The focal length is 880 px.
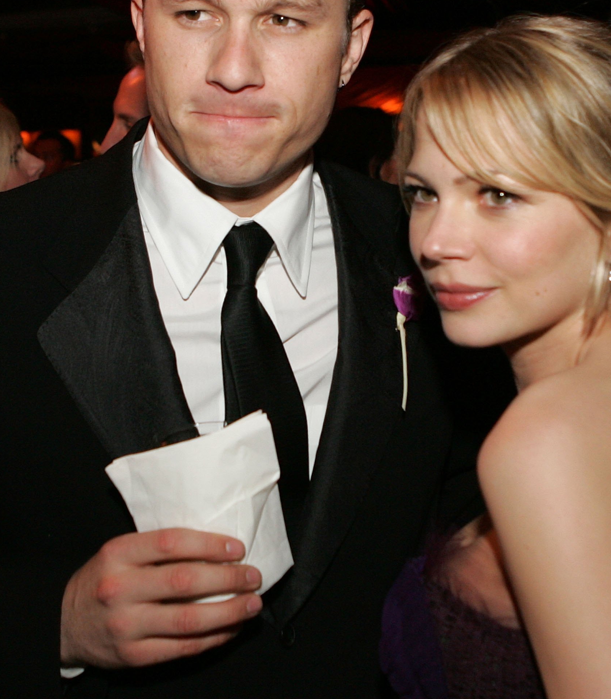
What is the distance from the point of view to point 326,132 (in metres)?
4.73

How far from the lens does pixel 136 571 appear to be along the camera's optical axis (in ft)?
3.61

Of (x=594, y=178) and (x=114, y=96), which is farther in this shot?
(x=114, y=96)

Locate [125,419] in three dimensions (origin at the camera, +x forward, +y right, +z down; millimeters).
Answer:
(1336, -271, 104)

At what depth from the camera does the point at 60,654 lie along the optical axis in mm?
1256

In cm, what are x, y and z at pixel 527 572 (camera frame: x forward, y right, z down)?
(110, 27, 27)

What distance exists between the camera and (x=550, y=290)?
4.27ft

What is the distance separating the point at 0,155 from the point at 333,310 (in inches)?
79.0

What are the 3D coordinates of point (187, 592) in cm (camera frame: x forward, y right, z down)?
(107, -14, 29)

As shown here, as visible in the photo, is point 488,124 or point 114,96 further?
point 114,96

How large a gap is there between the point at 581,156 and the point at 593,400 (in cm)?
36

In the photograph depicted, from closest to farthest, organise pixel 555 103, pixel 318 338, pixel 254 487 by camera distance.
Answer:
pixel 254 487 → pixel 555 103 → pixel 318 338

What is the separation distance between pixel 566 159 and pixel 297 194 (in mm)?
518

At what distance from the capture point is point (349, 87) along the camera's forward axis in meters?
8.68

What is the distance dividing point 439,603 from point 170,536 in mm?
528

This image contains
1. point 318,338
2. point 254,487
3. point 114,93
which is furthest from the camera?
point 114,93

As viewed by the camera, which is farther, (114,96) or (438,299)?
(114,96)

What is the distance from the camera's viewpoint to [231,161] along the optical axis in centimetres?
142

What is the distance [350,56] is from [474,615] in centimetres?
100

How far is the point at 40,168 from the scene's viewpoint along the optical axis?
333 cm

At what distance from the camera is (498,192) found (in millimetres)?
1304

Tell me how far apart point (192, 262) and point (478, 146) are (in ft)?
1.75

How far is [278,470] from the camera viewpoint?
111cm
